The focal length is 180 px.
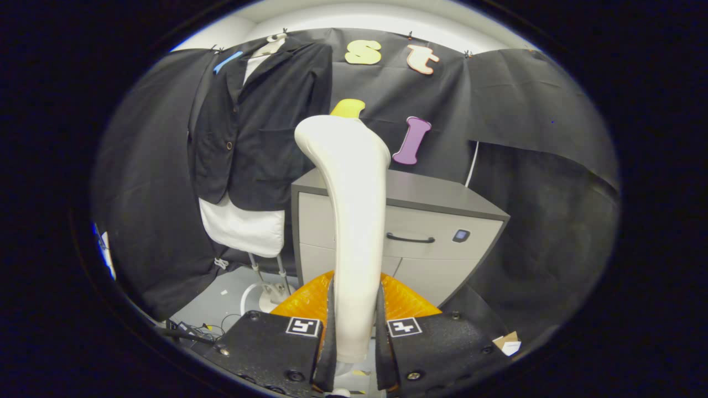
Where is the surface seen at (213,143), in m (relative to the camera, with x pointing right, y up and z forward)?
(-0.413, 0.204, 0.361)

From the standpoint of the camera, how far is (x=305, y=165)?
0.471 metres

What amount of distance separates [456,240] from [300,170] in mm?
438

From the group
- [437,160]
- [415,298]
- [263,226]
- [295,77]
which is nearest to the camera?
[415,298]

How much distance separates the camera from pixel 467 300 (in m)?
0.716

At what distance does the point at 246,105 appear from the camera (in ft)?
1.104

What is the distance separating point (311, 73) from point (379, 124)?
0.550 metres

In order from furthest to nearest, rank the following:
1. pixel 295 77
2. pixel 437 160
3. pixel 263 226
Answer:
pixel 437 160
pixel 263 226
pixel 295 77

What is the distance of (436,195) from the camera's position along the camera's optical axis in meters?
0.418

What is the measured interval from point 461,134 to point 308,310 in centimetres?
107.2

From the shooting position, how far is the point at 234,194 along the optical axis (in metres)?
0.416

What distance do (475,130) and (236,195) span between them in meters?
1.078

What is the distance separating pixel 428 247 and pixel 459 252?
0.100 metres

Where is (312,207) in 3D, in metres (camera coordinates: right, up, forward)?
(-0.094, -0.002, 0.358)

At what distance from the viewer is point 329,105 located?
434 millimetres

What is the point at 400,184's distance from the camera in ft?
1.552

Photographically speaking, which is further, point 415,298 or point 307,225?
point 307,225

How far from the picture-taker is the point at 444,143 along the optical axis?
858mm

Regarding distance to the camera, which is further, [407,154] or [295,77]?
[407,154]

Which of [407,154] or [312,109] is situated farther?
[407,154]

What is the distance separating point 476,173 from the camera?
0.838m

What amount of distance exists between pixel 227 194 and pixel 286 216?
201mm

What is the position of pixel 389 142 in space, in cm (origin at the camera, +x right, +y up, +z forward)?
(15.6, 37.5, 87.5)
